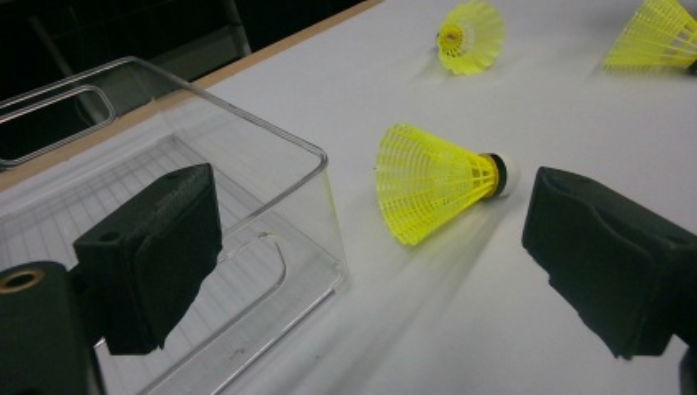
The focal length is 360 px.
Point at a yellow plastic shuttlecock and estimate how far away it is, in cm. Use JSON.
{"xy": [434, 176], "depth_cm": 19.3}
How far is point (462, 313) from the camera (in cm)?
16.9
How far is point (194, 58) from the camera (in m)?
1.711
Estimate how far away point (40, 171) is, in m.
0.325
